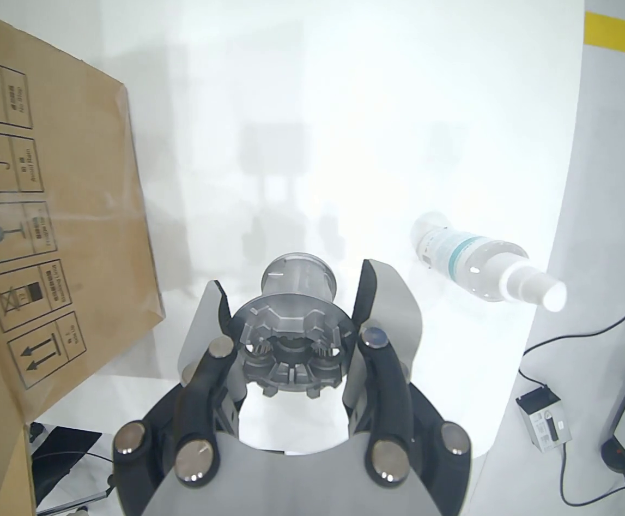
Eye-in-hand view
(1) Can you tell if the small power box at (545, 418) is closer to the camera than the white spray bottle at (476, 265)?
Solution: No
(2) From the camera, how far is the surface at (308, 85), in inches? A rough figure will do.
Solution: 9 in
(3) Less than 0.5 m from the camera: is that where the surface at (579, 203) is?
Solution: No
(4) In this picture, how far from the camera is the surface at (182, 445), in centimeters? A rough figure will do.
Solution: 6 cm
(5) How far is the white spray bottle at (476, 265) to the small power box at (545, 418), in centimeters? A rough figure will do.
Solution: 115 cm
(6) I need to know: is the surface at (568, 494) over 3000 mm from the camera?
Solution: No
